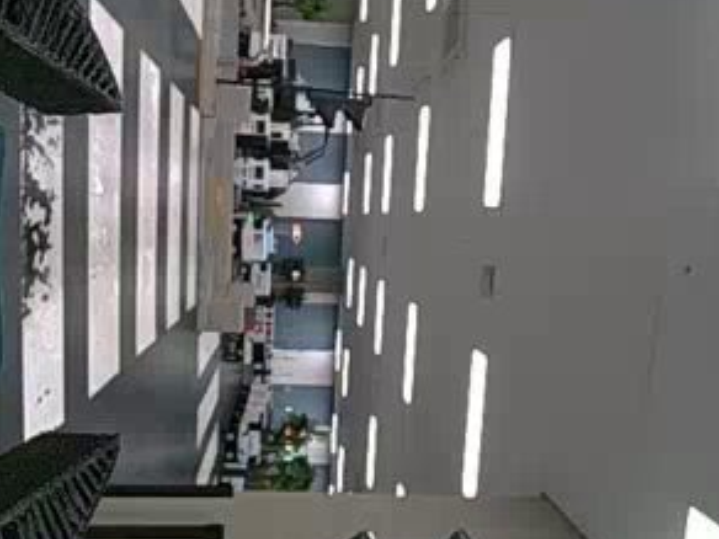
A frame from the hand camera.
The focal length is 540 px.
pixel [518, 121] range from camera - 3.88 meters
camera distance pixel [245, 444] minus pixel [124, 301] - 6.04 meters
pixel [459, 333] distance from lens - 4.97 meters
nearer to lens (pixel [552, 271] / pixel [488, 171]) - pixel [552, 271]
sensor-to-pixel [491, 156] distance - 4.31 meters
